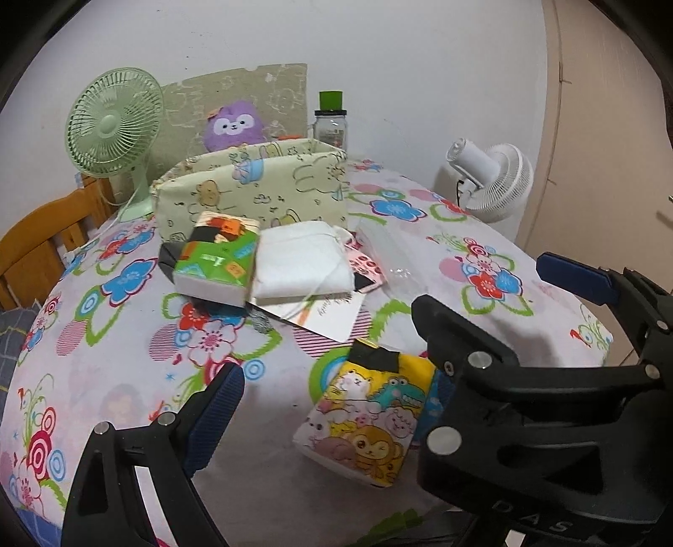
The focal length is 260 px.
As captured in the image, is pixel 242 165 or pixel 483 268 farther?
pixel 483 268

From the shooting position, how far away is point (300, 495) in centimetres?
10.0

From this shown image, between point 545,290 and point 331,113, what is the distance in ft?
1.674

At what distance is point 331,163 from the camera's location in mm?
224

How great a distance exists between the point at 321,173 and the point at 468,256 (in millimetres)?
181

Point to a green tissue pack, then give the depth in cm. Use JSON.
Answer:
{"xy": [214, 262], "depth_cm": 15.9}

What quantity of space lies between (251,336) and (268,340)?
13 millimetres

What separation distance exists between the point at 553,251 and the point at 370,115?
3.376ft

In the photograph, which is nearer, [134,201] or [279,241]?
[279,241]

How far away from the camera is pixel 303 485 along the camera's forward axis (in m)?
0.105

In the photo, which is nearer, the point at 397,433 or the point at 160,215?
the point at 397,433

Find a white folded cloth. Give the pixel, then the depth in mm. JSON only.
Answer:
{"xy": [301, 262], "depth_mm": 180}

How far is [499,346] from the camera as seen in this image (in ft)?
0.215

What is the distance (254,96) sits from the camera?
0.476 m

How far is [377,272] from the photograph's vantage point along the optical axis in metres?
0.225

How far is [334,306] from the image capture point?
190 mm

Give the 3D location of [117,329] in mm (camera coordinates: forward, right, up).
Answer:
(177, -211, -34)

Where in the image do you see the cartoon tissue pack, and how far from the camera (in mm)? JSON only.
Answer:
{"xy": [370, 425], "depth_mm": 107}

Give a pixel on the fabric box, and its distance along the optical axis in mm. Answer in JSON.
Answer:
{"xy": [252, 189], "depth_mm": 212}

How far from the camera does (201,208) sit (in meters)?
0.204

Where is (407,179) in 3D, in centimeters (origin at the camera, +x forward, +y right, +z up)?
(49.0, 14.2, 23.8)
